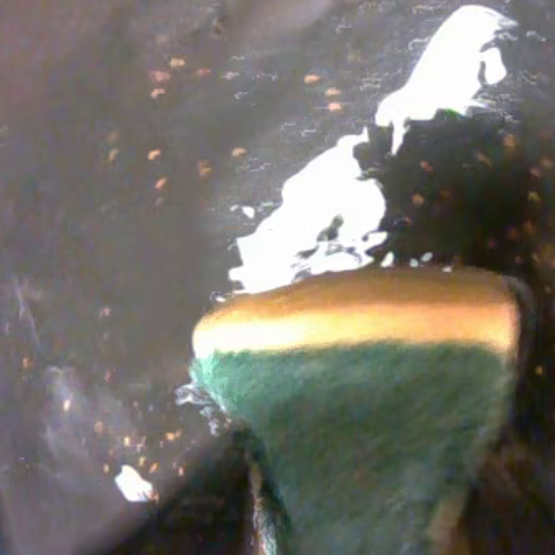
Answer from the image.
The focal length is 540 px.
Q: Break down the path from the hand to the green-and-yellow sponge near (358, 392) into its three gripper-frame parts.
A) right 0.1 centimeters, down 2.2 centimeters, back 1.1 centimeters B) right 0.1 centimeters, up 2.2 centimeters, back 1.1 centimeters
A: B
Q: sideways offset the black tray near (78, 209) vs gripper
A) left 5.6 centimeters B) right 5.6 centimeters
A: A
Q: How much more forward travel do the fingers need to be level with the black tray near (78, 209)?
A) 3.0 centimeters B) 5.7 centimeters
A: A
